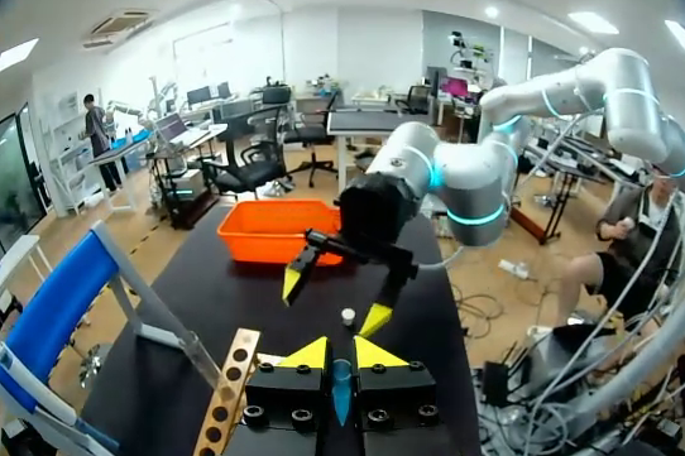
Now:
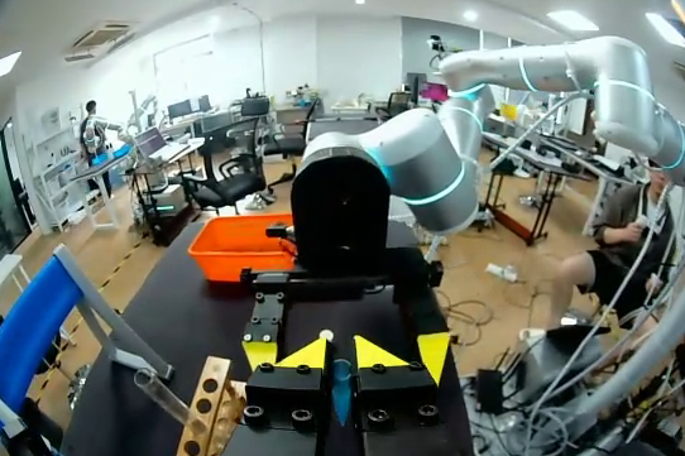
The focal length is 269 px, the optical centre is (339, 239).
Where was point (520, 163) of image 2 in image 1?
[536, 162]
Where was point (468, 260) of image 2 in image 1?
[482, 256]
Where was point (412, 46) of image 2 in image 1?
[433, 40]
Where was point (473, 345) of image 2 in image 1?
[482, 338]
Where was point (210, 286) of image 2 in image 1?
[236, 265]
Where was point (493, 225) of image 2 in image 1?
[508, 223]
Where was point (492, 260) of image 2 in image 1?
[505, 257]
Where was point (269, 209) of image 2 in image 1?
[288, 196]
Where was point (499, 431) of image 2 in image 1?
[502, 424]
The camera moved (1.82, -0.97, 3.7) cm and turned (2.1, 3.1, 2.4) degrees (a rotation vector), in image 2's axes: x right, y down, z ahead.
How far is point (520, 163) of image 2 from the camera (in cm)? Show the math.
In image 1: (536, 162)
Lens distortion: too large to triangulate
Depth ≈ 356.5 cm
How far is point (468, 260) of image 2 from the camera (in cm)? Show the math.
In image 1: (482, 256)
Lens distortion: too large to triangulate
Depth ≈ 179.8 cm
